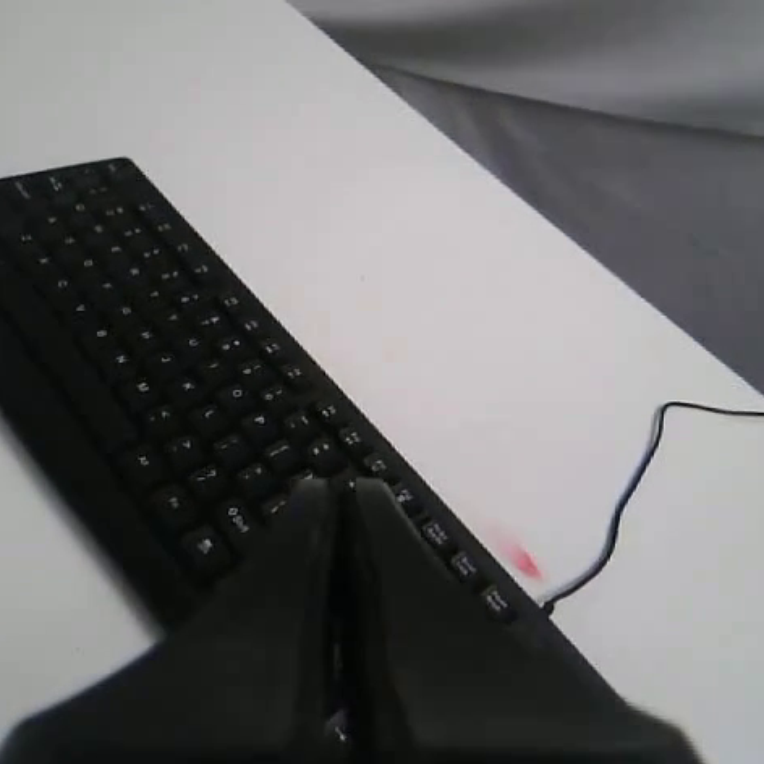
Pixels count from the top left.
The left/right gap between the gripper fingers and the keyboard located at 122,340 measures 3.9 inches to the left.
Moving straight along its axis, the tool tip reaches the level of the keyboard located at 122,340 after 10.7 inches.
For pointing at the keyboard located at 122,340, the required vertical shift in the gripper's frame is down.
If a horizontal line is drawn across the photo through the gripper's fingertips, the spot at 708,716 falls below it.
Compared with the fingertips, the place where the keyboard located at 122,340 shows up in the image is higher.
